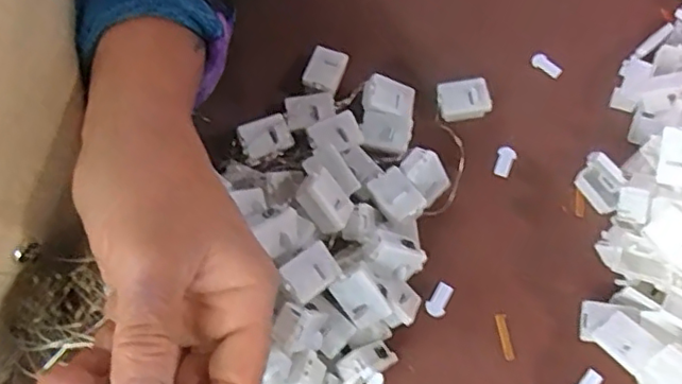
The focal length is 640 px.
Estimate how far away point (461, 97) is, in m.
0.349
